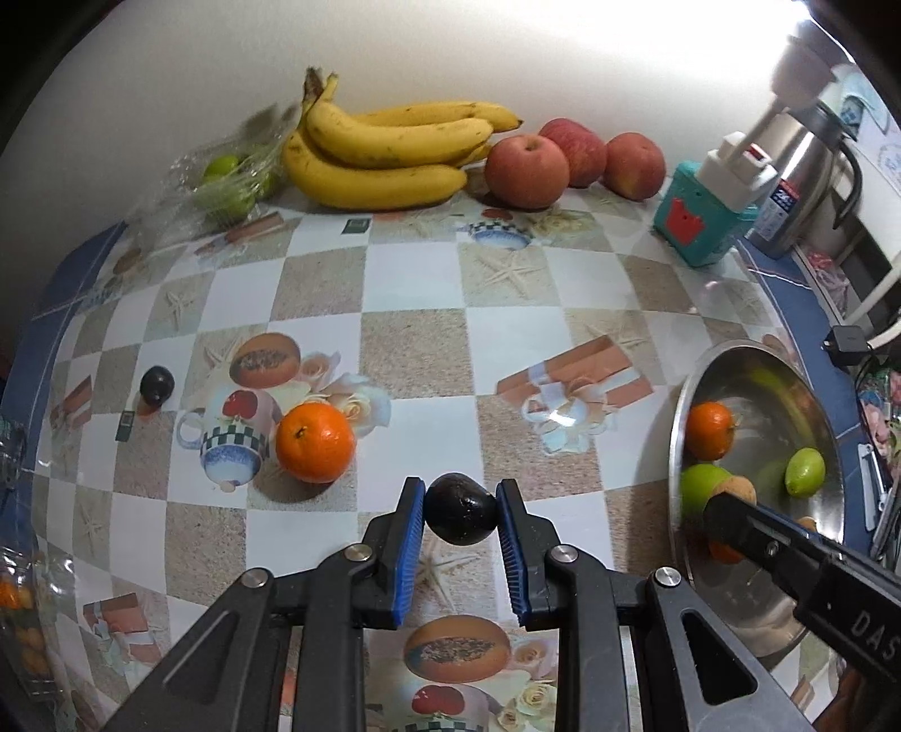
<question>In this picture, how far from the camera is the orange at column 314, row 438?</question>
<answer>Approximately 14.6 centimeters</answer>
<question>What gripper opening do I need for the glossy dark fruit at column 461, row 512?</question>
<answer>Approximately 2.6 centimeters</answer>
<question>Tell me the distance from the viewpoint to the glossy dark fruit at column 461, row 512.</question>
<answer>Approximately 10.6 centimeters</answer>
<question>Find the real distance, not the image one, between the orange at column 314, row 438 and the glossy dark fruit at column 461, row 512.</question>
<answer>Approximately 7.9 centimeters</answer>
